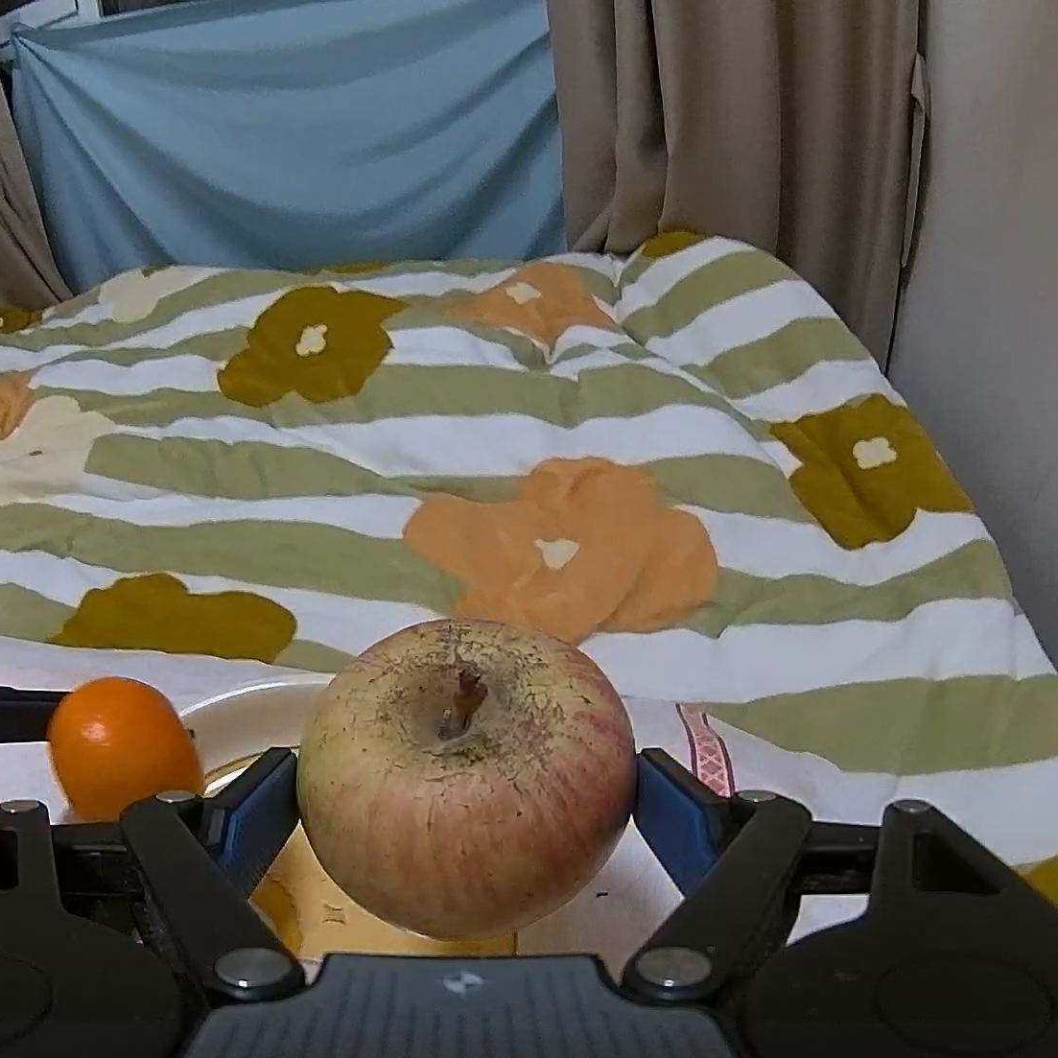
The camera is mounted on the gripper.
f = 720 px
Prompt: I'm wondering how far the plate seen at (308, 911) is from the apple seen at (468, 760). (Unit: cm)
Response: 16.7 centimeters

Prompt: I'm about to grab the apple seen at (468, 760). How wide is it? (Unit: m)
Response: 0.062 meters

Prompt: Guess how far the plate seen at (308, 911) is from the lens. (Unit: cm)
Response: 24.6 centimeters

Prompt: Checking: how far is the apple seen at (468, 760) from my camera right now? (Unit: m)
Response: 0.119 meters

